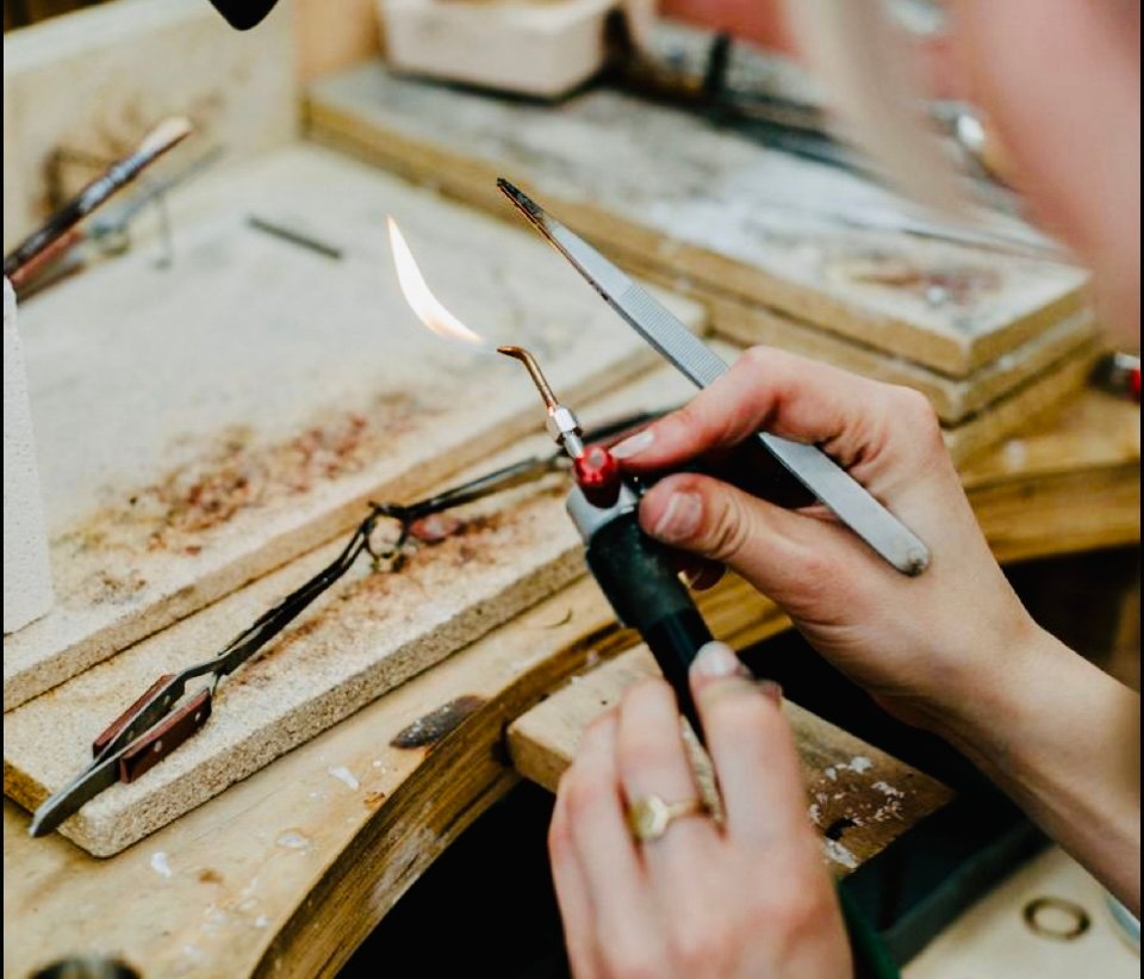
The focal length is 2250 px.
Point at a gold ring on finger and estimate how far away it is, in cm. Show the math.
Pixel: (659, 816)
Opposite edges: (628, 824), (704, 804)
Size in pixels = √((704 - 628)² + (824 - 804)²) = 79 px
Physical size ≈ 1.9 cm
Distance from the camera = focal length × physical size / size in pixels = 2250 × 1.9 / 79 = 54.1 cm
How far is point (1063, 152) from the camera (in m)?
0.468
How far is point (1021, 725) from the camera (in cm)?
62.6
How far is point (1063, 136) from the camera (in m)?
0.466
